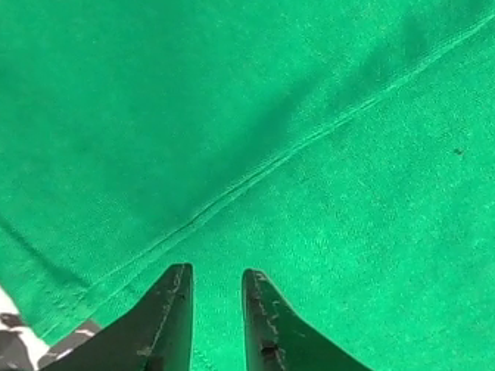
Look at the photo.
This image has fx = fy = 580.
how far do the fingers have to go forward to get to the green cloth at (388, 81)
[meters] -> Approx. 0.035 m
Which way, and how far, should the hand shift sideways to be centered on the green cloth? [meters] -> Right: 0.042 m
